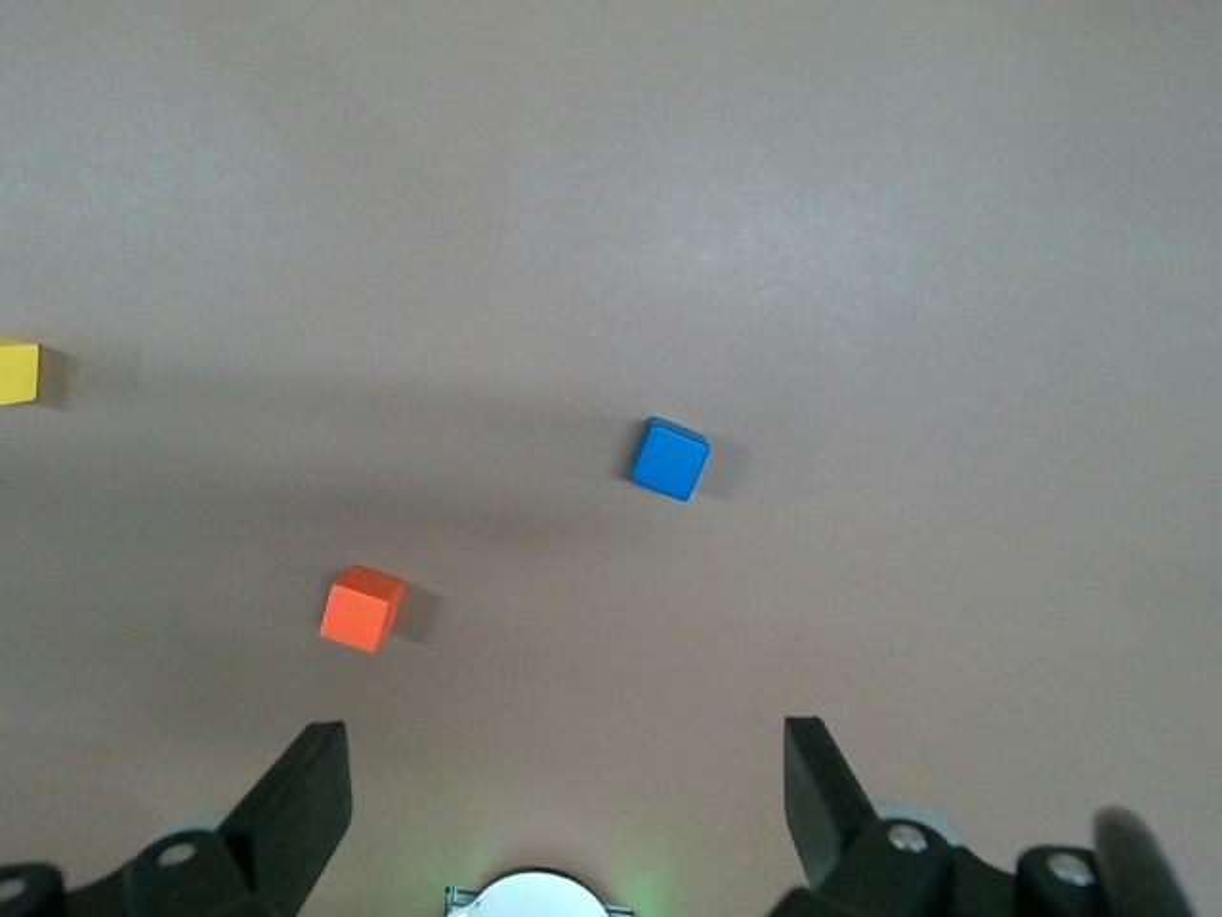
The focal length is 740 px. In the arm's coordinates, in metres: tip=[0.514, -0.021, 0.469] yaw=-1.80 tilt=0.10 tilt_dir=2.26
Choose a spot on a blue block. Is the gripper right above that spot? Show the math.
Blue block: pixel (673, 457)
Spot straight below the gripper: (630, 424)
Error right in the image ≈ 0.035 m
Error up in the image ≈ -0.019 m
Image right, in the arm's axes = (cos(yaw), sin(yaw)) = (cos(-1.80), sin(-1.80)) = (-0.227, -0.974)
Image up, in the arm's axes = (-sin(yaw), cos(yaw)) = (0.974, -0.227)
Move = error right × image right + error up × image up = 0.035 × (-0.227, -0.974) + (-0.019) × (0.974, -0.227) = (-0.026, -0.030) m
Target = tip + move = (0.514, -0.021) + (-0.026, -0.030) = (0.488, -0.051) m
Distance to move = √((-0.026)² + (-0.030)²) = 0.040 m
Lined up (within 0.02 m)? 0.040 ≥ 0.02, so no
